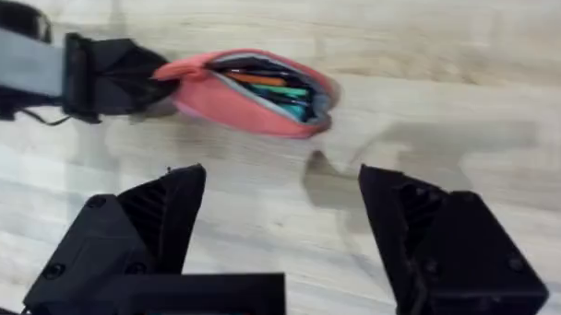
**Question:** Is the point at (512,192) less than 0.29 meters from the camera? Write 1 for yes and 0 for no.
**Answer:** 0

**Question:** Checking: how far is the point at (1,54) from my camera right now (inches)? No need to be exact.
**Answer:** ~14 inches.

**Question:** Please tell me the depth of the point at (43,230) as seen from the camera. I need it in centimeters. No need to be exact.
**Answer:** ~57 centimeters.

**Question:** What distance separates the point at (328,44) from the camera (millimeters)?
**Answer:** ~444 millimeters.

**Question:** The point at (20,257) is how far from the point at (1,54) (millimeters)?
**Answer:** ~386 millimeters.

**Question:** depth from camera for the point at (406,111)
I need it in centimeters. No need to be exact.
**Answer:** ~42 centimeters.

